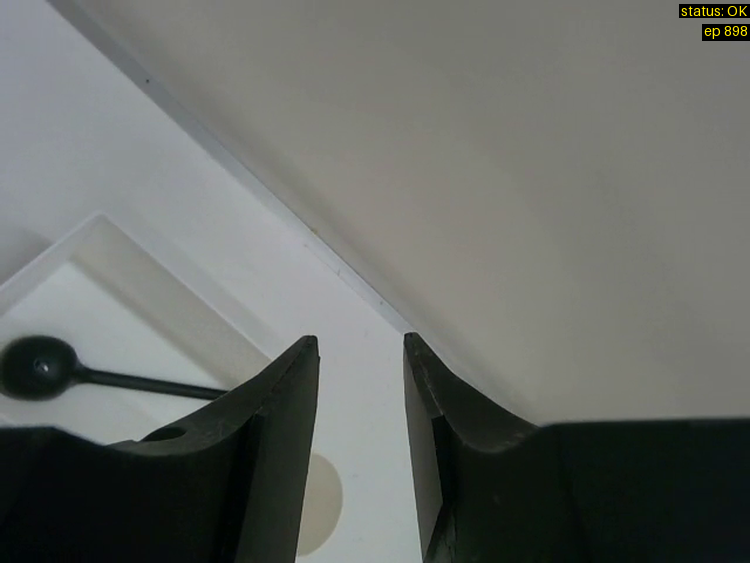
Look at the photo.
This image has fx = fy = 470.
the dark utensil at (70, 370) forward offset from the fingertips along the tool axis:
0.081 meters
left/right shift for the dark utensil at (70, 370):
left 0.210 meters
